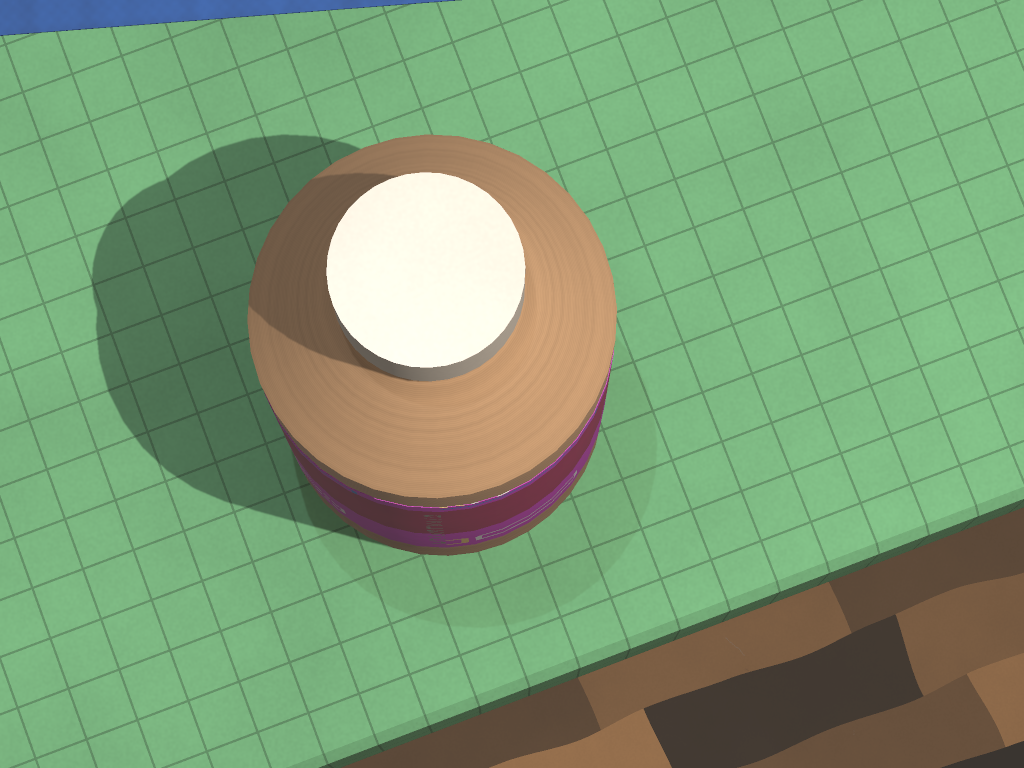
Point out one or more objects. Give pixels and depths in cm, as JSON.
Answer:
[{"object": "bottle", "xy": [435, 341], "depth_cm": 50.0}]

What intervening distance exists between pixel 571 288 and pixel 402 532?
0.258 ft

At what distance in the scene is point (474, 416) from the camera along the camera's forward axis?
52.3 cm

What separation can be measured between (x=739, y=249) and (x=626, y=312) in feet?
0.081

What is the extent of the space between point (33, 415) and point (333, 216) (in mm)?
120

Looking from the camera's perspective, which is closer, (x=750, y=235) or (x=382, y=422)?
(x=382, y=422)

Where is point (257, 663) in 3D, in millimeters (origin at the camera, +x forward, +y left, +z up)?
(618, 47, -52)

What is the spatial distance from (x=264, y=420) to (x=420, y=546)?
4.1cm

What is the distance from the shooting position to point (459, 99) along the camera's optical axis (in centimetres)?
63.5

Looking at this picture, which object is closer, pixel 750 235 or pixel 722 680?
pixel 750 235

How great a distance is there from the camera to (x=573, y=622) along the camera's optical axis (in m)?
0.620

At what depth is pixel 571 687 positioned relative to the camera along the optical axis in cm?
130.0

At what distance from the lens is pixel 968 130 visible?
634mm

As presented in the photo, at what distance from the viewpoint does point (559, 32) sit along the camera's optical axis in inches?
25.09

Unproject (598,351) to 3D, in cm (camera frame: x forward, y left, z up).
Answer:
(53.6, -1.4, 0.5)

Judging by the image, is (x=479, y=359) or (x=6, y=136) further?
(x=6, y=136)

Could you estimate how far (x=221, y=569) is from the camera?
62.1 cm

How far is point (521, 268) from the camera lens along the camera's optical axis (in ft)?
1.647
